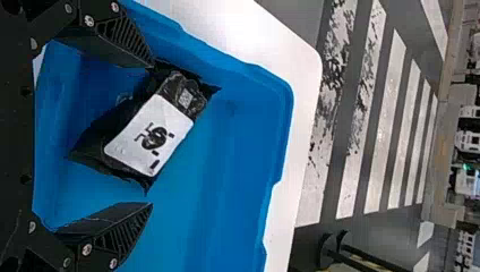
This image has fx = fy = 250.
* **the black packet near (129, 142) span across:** 63 millimeters.
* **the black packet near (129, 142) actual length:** 117 millimeters.
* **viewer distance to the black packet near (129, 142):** 212 millimeters.
